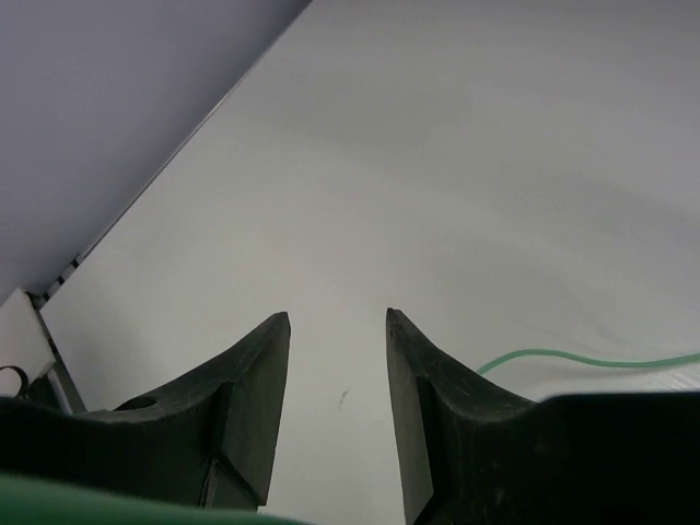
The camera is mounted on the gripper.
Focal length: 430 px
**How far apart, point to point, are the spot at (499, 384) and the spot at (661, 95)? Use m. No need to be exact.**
0.25 metres

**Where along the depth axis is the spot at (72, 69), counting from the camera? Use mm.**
534 millimetres

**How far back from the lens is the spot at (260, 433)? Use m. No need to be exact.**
0.10 metres

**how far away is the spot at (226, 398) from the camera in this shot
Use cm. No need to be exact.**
8 centimetres

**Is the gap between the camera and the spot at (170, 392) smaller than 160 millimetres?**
Yes

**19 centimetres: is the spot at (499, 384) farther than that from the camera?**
Yes

